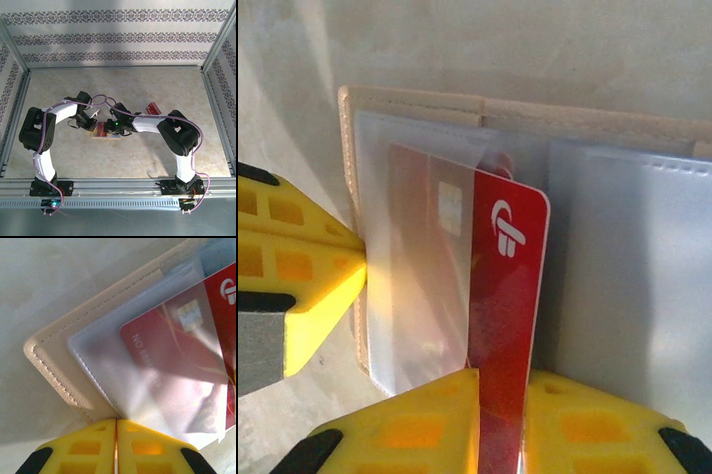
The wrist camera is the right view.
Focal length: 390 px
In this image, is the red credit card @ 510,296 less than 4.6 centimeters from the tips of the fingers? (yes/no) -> Yes
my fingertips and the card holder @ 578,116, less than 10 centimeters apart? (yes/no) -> Yes
